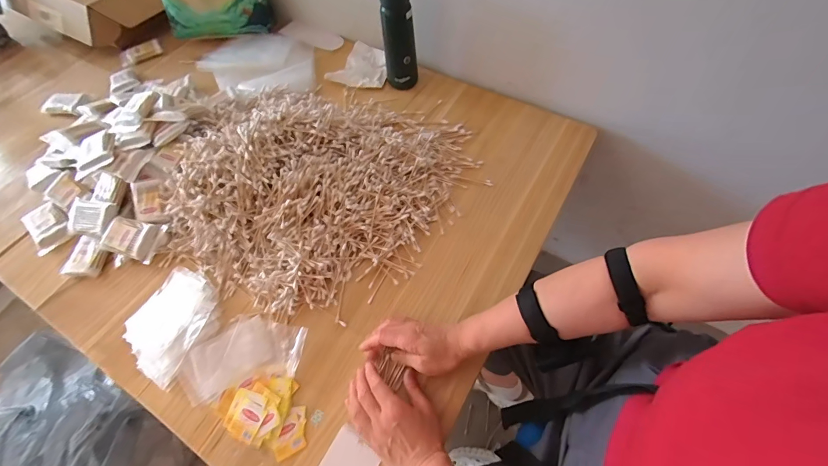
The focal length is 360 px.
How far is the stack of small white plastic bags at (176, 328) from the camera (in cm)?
52.0
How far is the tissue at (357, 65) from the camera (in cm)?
75.9
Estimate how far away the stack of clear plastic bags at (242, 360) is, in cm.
49.8
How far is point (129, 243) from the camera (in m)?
0.560
